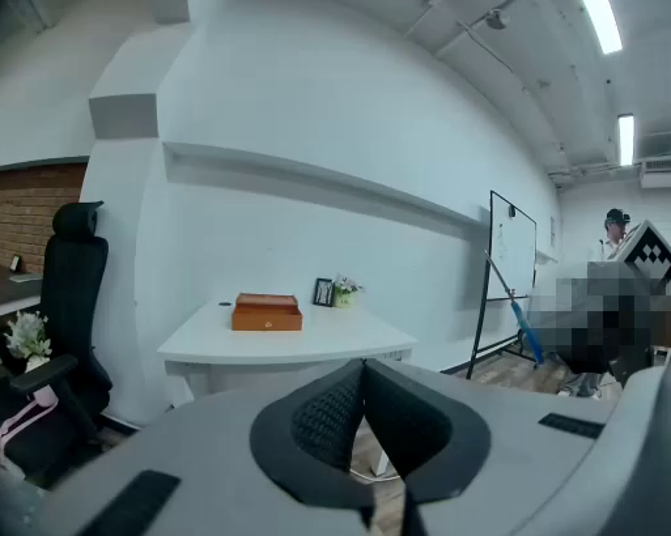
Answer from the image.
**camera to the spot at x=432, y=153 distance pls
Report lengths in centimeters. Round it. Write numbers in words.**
one hundred thirty-eight centimetres

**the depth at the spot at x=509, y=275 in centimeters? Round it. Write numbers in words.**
one hundred fifty-eight centimetres

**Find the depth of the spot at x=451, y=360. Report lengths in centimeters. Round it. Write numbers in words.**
one hundred eighty centimetres

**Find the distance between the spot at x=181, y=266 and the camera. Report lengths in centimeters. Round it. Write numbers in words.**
one hundred two centimetres

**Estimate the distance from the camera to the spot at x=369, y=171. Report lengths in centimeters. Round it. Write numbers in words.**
one hundred nineteen centimetres

